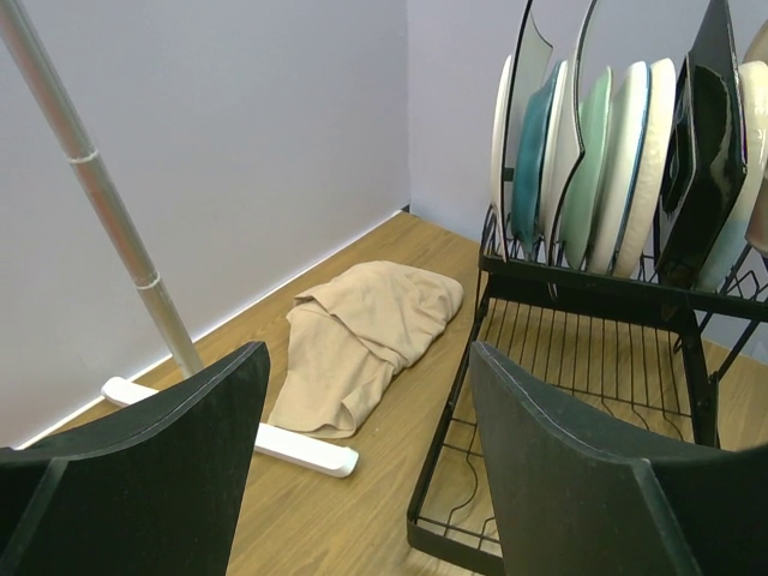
Q1. If a label said the beige cloth at (361, 327) is shorter than the plate at (630, 99), would the label be inaccurate?
A1. yes

Q2. With the camera turning rightward, would whatever is at the centre of the current view leave the shot later or earlier than the plate at (630, 99)?
A2. earlier

